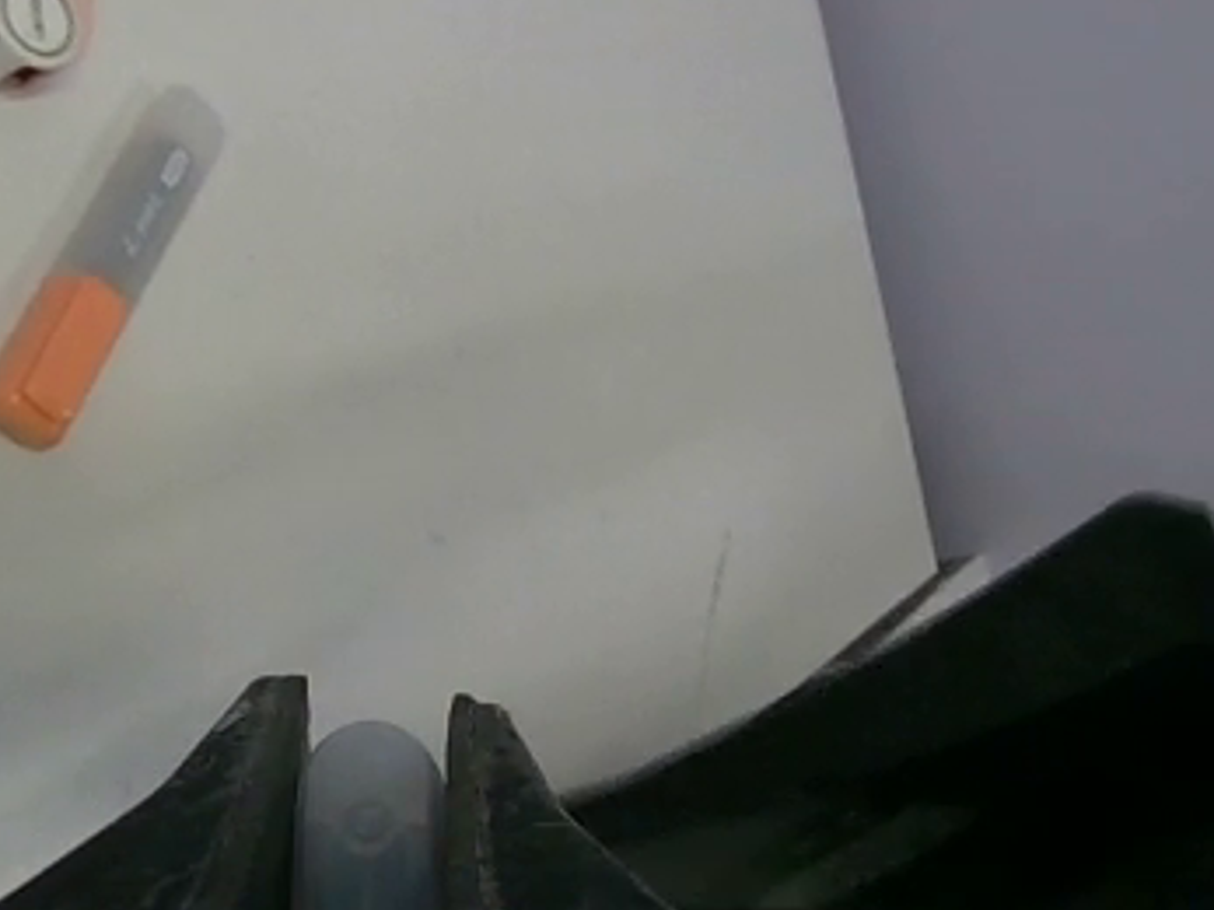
How wide is the orange highlighter from the gripper's point of view (cm)? Just the number. 2.4
